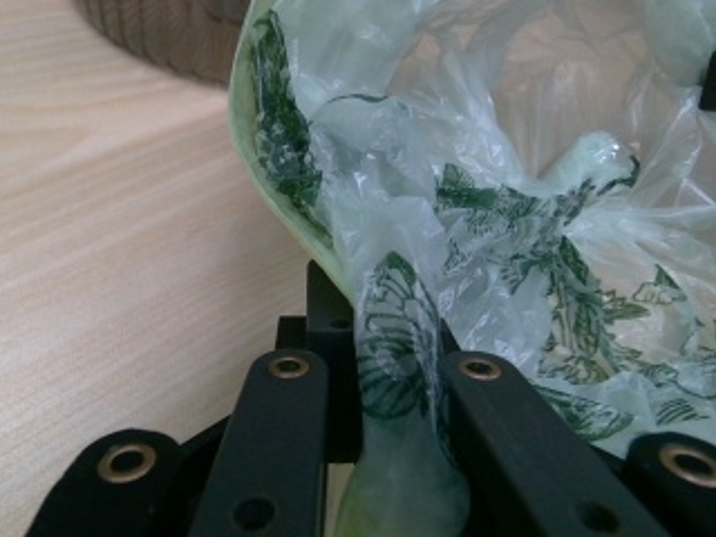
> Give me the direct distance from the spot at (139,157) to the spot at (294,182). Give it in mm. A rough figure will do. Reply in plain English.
~92 mm
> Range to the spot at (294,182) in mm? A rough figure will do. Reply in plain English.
102 mm from the camera.
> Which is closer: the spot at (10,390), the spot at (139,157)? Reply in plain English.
The spot at (10,390) is in front.
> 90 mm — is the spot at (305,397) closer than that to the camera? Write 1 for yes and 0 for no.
1
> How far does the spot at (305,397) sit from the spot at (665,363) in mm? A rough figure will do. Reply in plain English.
Looks like 157 mm.
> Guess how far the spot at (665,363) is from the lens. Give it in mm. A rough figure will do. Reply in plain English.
Roughly 176 mm from the viewpoint.
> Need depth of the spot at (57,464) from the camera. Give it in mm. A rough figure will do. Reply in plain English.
102 mm, roughly.
